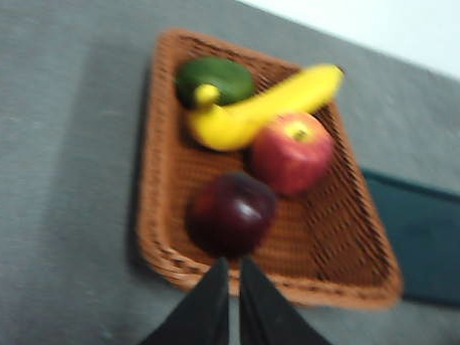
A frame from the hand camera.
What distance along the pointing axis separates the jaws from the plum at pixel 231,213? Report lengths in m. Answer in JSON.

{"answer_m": 0.180}

